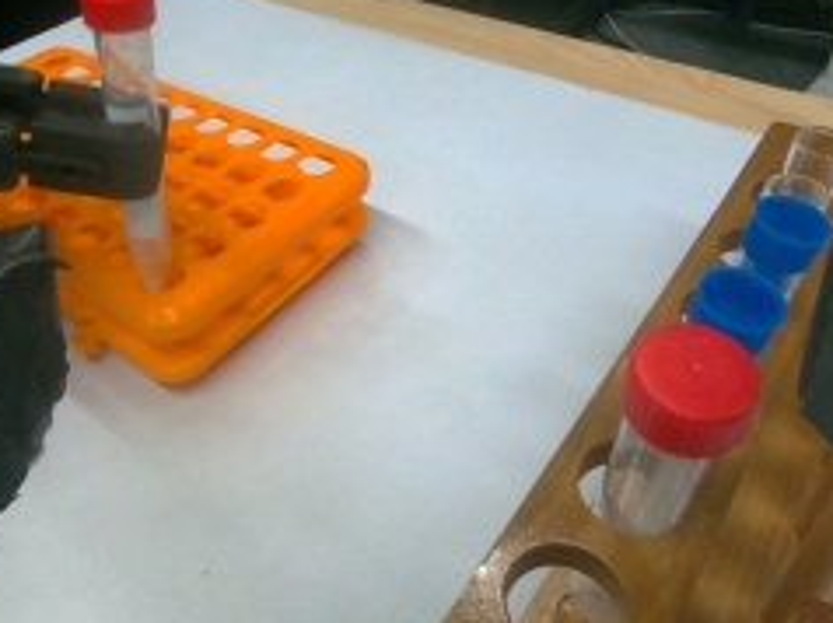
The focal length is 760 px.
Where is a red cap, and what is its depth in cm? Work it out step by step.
Location: (691, 386)
Opposite edges: (691, 327), (691, 456)
Size in the image = 456 - 327 = 129 px
True size ~ 2.1 cm
Depth = focal length * true size / size in the image = 760 * 2.1 / 129 = 12.4 cm
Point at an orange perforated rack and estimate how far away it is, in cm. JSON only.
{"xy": [264, 187], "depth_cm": 32.5}
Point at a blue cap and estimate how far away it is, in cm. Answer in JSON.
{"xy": [736, 306], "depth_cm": 14.7}
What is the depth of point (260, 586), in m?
0.24
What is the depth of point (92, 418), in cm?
29.3
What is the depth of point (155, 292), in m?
0.28
